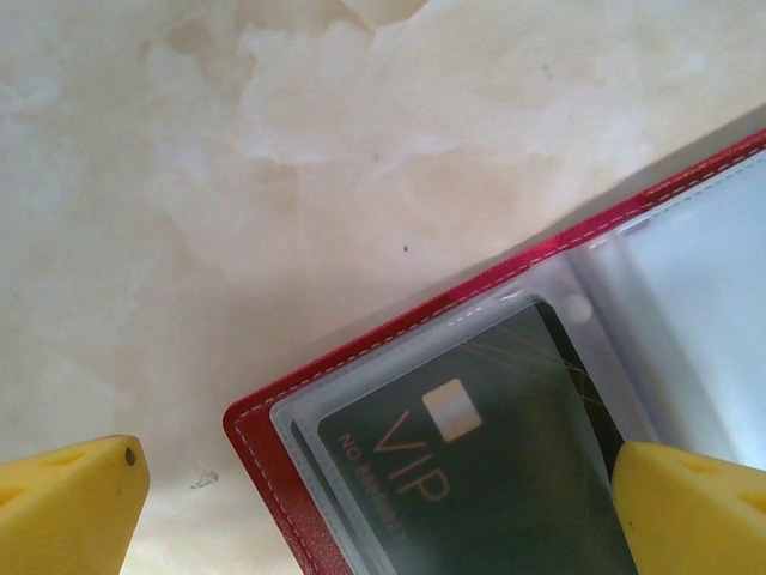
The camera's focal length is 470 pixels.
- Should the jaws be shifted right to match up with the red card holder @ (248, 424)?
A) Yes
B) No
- B) No
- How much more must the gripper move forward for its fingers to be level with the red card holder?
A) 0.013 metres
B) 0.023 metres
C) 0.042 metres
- A) 0.013 metres
